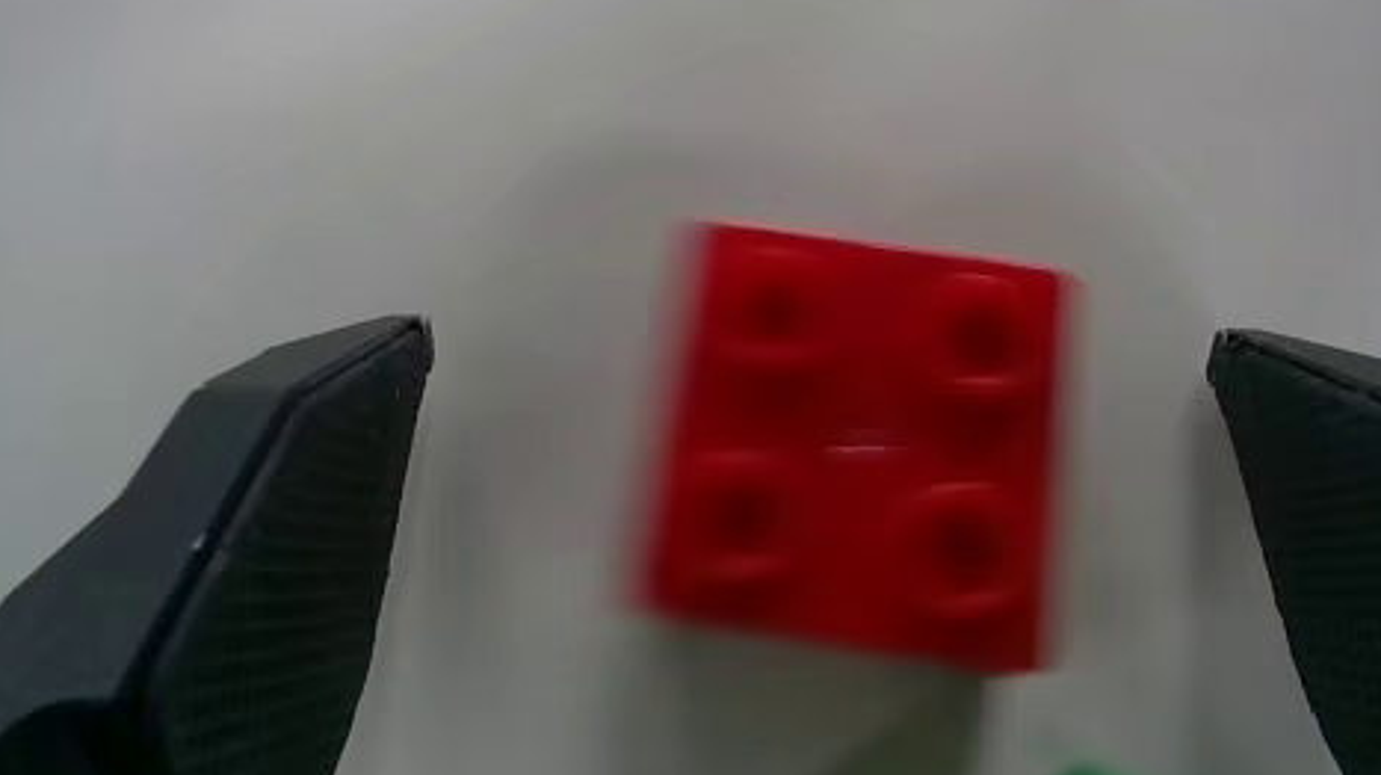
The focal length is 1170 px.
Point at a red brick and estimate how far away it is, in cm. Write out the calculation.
Pixel: (862, 448)
Endpoints: (838, 646), (895, 248)
Apparent size = √((895 − 838)² + (646 − 248)²) = 402 px
Physical size ≈ 3.2 cm
Distance = focal length × physical size / apparent size = 1170 × 3.2 / 402 = 9.3 cm
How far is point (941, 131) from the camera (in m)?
0.118
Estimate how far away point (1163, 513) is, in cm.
10.4
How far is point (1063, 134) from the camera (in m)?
0.118
